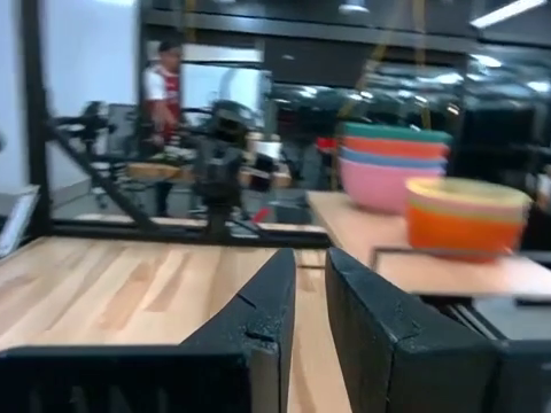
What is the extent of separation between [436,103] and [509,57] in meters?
0.864

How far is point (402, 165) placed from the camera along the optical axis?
507 millimetres

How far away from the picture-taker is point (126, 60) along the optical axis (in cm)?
327.3

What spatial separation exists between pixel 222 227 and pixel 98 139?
149.9 centimetres

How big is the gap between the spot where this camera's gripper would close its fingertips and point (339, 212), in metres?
0.449

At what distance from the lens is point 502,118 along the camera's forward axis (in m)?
3.774

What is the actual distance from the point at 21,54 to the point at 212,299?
56.3cm

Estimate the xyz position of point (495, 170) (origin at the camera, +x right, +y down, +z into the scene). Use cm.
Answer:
(227.4, -37.4, 382.0)

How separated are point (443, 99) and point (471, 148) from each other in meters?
0.578

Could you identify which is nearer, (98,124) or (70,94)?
(98,124)

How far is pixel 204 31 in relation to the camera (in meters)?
3.469

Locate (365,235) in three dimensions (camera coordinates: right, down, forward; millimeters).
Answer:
(107, 35, 443)

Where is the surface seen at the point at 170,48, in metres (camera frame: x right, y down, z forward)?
(-0.927, -1.391, 3.315)

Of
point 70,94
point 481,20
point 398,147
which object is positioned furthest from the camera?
point 481,20

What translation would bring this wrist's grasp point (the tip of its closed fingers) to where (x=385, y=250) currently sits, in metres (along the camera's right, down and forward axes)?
(0.099, 0.026, 0.272)

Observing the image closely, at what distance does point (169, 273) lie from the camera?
648 millimetres

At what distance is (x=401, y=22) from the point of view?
3622mm

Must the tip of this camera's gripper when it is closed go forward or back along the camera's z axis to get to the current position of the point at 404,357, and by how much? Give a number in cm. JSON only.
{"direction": "back", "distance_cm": 5.0}

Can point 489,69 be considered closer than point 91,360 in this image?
No

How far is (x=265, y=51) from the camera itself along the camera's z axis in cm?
355.4

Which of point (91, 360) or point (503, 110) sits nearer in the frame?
point (91, 360)

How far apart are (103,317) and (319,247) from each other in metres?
0.463

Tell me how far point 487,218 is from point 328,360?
23.9 cm

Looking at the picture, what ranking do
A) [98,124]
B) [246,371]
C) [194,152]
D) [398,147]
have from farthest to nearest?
[98,124]
[194,152]
[398,147]
[246,371]

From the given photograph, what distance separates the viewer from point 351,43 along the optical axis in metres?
3.619

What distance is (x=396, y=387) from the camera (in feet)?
0.201

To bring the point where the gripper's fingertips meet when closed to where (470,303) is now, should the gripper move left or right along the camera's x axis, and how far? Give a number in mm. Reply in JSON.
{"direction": "right", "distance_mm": 153}
